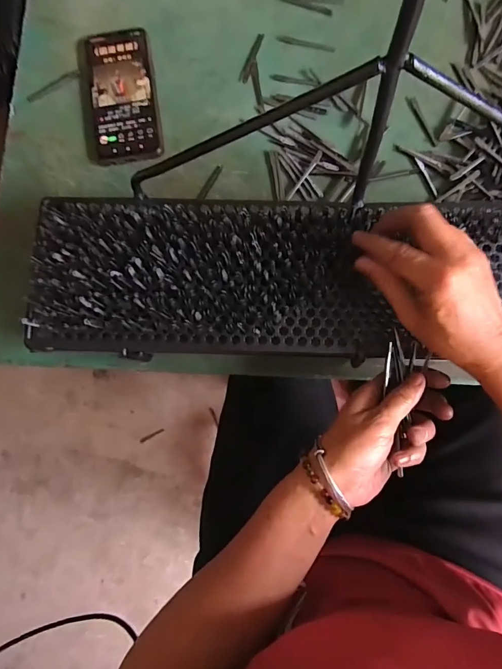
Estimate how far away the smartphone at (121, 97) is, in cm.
44.2
